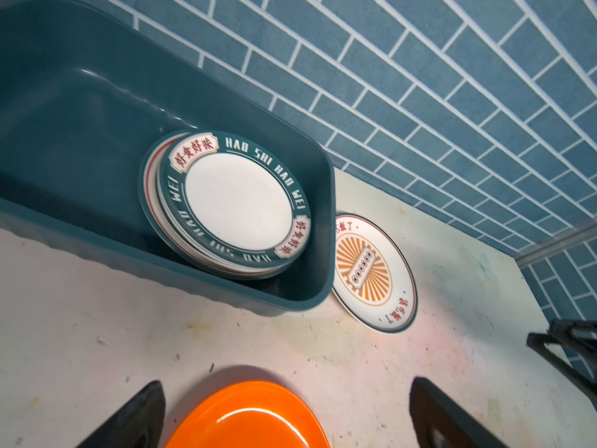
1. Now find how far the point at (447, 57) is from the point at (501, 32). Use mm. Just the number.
64
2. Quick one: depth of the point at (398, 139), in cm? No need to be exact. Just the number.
50
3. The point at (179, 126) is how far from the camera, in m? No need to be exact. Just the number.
0.34
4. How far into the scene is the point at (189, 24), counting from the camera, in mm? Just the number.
368
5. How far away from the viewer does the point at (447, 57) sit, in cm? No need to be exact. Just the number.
40
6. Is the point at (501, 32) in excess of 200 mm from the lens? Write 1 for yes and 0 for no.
1
